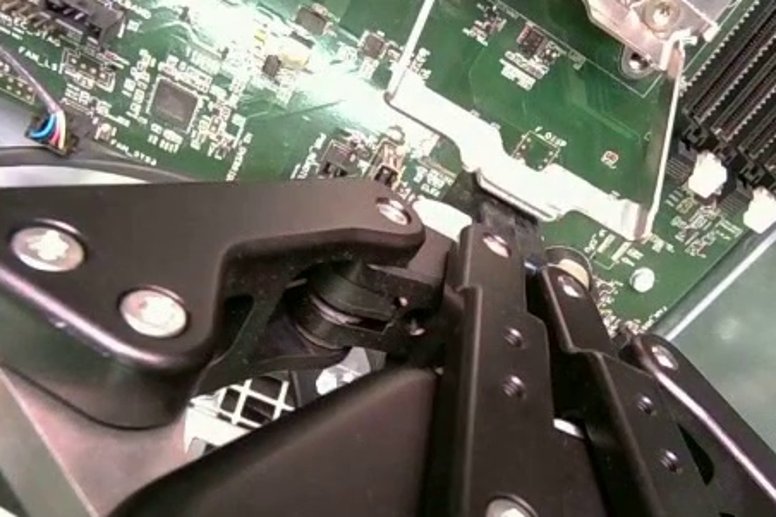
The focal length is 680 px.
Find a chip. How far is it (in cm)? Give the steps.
Pixel: (174, 105)
Opposite edges: (152, 95), (192, 115)
Size in the image = √((192 − 152)² + (115 − 95)²) = 45 px
Real size ≈ 1.1 cm
Depth = focal length × real size / size in the image = 680 × 1.1 / 45 = 16.6 cm
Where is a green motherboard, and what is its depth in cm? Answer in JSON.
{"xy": [246, 66], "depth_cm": 17.7}
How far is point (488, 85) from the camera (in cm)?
18.0
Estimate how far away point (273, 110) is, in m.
0.18
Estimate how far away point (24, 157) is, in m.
0.18
